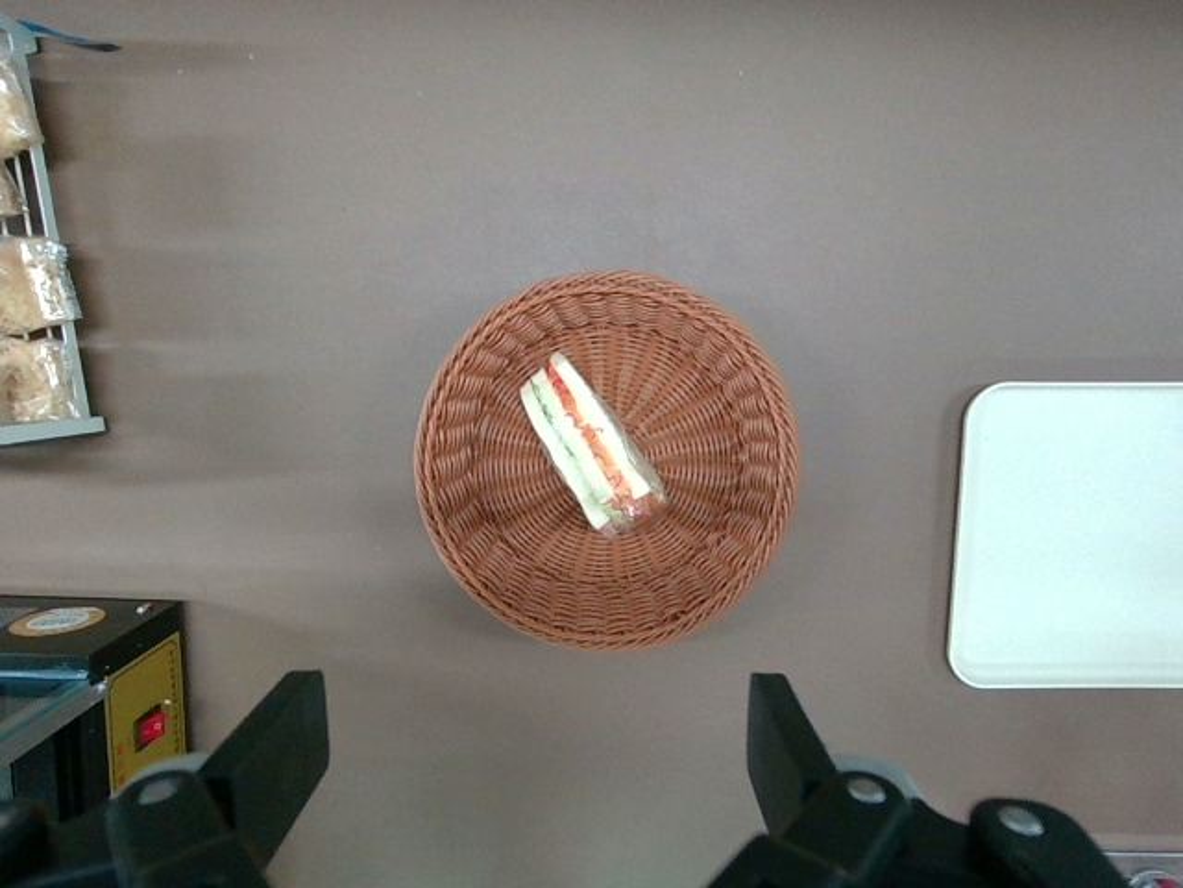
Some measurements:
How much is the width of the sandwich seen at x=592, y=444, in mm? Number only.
53
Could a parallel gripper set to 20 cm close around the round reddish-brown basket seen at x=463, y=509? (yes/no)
no
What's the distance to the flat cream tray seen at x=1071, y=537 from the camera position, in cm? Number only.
60.9
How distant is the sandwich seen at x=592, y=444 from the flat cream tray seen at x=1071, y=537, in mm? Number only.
430
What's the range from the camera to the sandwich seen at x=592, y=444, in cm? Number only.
49.8
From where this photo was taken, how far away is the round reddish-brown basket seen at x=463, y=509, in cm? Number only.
58.0
